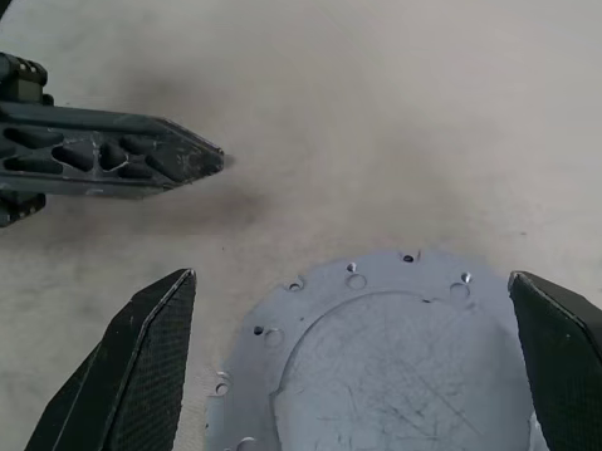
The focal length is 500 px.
What's the z-distance of the lid at (404, 405) from the camera? -> Approx. 113 mm.
Say whether the spot at (476, 382) sits closer to the lens than the spot at (473, 205) does. Answer yes or no. -> Yes.
Find the depth of the spot at (411, 408). -> Approx. 112 mm.
Given the spot at (108, 10) and the spot at (361, 190), return the one closer to the camera. -> The spot at (361, 190).
So how far away from us is the spot at (294, 366) in this picture? -> Approx. 122 mm.
i need the depth for the spot at (205, 412) -> Approx. 138 mm.
